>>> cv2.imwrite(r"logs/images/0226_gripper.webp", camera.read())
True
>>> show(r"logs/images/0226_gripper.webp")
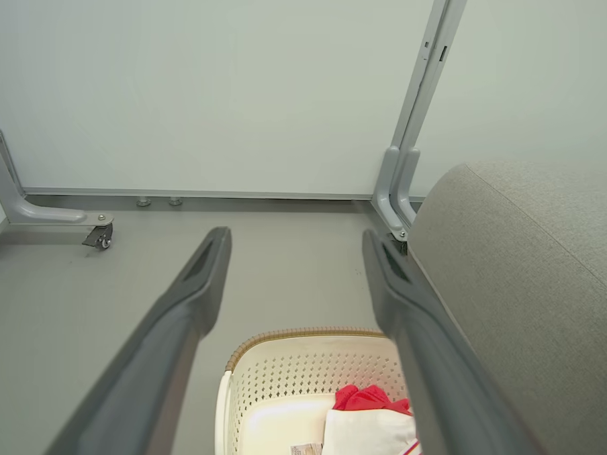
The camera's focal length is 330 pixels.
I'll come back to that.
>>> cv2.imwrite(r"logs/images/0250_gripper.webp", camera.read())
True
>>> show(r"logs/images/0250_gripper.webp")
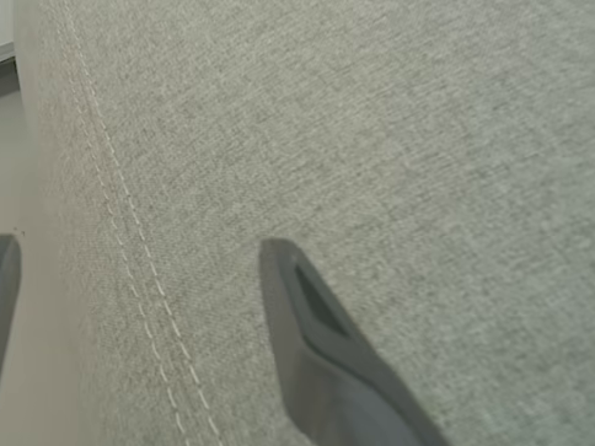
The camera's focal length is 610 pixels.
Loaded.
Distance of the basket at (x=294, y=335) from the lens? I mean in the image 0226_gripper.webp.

47.2 cm

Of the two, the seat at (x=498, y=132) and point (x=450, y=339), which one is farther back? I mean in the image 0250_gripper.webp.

the seat at (x=498, y=132)

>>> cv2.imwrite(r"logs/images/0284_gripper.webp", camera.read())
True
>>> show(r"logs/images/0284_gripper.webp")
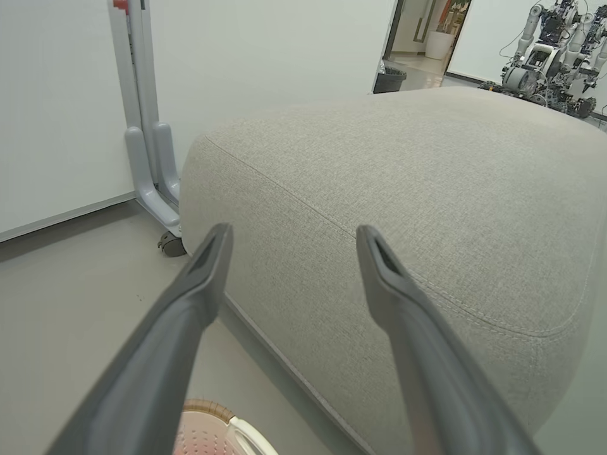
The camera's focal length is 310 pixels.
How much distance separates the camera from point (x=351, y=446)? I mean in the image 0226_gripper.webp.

45.5 cm

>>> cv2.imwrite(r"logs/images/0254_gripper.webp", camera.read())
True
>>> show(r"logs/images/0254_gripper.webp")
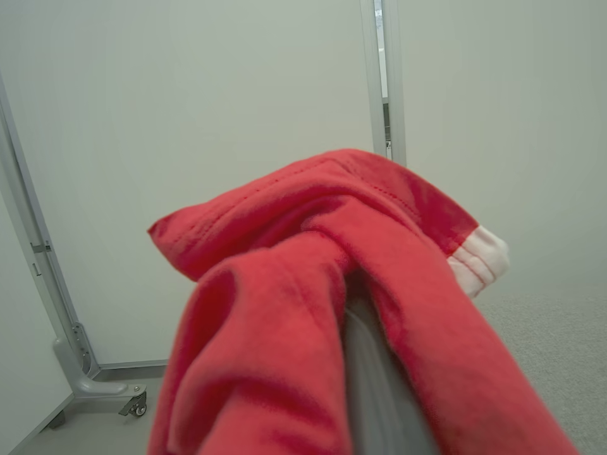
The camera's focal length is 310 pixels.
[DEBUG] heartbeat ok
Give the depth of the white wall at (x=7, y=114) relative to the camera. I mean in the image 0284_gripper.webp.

47.2 cm

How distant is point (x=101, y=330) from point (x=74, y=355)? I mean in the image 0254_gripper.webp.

11.2 cm

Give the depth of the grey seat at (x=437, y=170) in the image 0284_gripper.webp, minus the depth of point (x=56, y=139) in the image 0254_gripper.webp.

-46.5 cm

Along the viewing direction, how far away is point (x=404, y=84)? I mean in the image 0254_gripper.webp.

74.6 cm

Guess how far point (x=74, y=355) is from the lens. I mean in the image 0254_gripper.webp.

87.3 cm

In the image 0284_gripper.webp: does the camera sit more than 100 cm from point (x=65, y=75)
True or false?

false

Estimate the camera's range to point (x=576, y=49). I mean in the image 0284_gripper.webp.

216.2 cm

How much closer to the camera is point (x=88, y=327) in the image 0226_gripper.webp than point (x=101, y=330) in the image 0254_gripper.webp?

39.2 cm

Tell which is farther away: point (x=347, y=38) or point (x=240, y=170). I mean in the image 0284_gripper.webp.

point (x=347, y=38)

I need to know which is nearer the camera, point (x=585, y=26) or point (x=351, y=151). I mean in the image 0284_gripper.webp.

point (x=351, y=151)

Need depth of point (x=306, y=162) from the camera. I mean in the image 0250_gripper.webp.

15.7 cm

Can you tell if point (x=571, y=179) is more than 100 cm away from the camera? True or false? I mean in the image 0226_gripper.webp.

false

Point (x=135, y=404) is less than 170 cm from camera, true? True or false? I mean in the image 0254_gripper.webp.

true

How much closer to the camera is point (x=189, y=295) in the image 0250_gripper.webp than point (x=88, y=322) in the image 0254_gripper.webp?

82.6 cm

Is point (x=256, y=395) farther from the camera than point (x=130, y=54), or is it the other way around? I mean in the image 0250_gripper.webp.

point (x=130, y=54)

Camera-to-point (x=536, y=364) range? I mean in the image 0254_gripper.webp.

35.6 cm

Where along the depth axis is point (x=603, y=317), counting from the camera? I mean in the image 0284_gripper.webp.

76.3 cm

